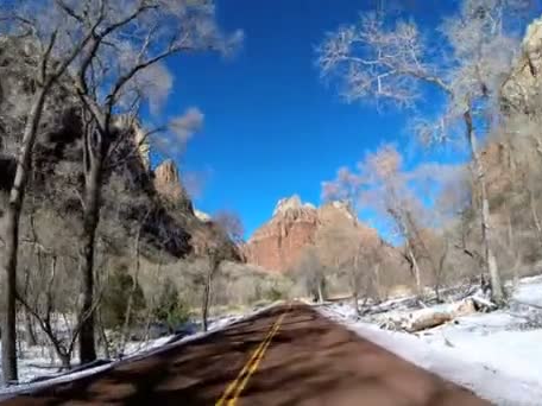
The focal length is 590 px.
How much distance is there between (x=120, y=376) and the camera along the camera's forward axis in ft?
40.7

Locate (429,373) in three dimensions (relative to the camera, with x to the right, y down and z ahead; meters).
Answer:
(2.94, 3.17, 11.03)

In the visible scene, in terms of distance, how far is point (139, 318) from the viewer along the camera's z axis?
39.8 meters

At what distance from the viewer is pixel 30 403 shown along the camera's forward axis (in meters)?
9.07

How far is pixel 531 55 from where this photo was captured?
28282 mm

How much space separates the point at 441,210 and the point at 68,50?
36.7 meters

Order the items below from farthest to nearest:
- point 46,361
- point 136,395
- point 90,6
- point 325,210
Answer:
1. point 325,210
2. point 46,361
3. point 90,6
4. point 136,395

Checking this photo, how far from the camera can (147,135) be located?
1919 cm

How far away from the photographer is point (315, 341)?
20250 mm

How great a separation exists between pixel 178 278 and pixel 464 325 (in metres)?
40.6

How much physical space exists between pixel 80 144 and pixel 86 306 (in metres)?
5.72

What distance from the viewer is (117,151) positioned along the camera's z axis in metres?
19.7

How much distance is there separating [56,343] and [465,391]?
1165cm

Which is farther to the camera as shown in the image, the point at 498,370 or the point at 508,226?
the point at 508,226

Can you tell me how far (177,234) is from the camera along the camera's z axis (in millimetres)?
35459

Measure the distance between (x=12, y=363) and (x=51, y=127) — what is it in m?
7.58

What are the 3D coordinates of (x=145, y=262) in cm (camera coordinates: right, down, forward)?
(-1100, 526, 5085)

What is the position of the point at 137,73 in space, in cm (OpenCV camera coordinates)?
(-428, -416, 1854)

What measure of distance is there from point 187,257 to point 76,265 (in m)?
26.2

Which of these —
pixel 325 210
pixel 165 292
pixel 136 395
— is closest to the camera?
pixel 136 395

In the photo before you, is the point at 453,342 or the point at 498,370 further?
the point at 453,342

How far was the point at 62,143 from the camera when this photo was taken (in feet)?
80.8

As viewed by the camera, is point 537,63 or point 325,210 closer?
point 537,63
